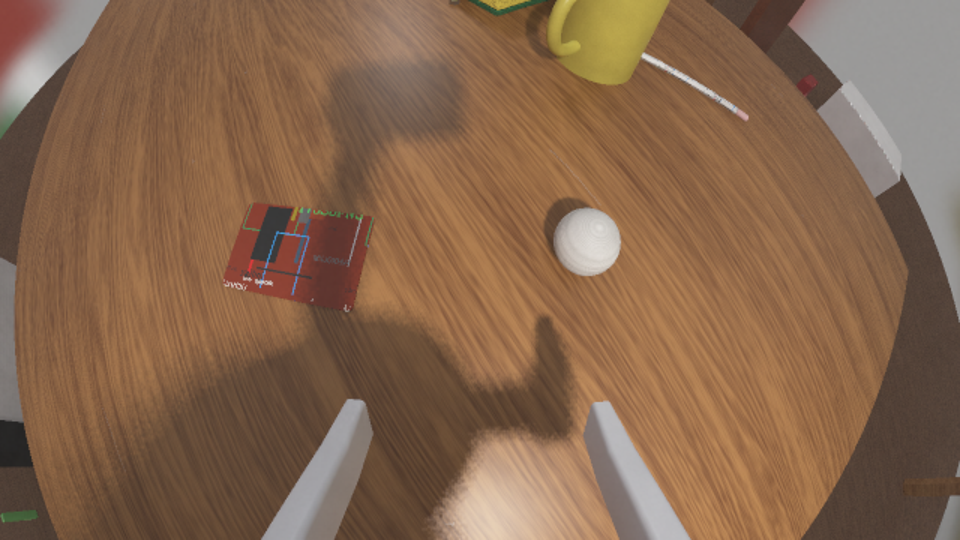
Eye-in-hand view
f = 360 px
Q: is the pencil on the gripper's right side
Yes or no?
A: Yes
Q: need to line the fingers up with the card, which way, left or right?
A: Left
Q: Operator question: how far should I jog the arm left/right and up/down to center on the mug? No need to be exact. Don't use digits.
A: Right by eighty-six millimetres; up by one hundred sixty-three millimetres
